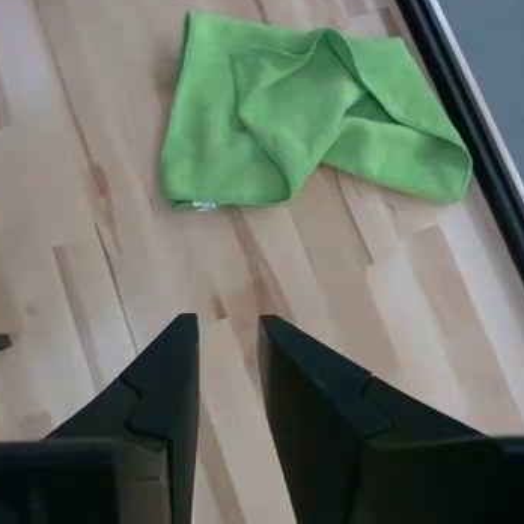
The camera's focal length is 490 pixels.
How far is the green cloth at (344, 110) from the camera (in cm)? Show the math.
Actual size ≈ 25.9 cm
Edges: (172, 110), (443, 110)
Size in the image = 443 - 172 = 271 px
Depth = focal length * actual size / size in the image = 490 * 25.9 / 271 = 46.8 cm
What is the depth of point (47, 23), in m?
0.488
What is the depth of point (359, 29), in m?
0.494
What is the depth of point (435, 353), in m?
0.442
